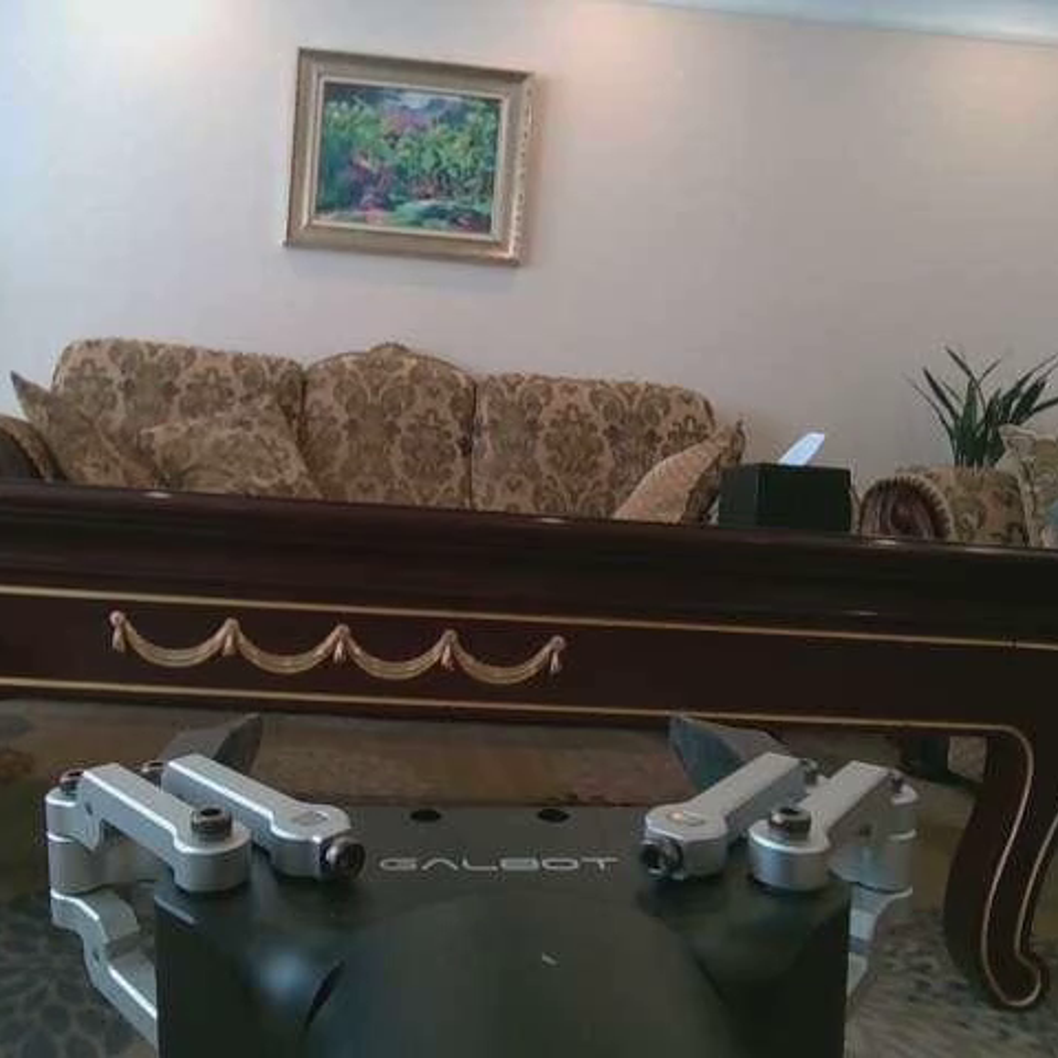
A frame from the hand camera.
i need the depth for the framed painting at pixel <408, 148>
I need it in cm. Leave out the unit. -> 291.2
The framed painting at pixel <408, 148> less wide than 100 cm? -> Yes
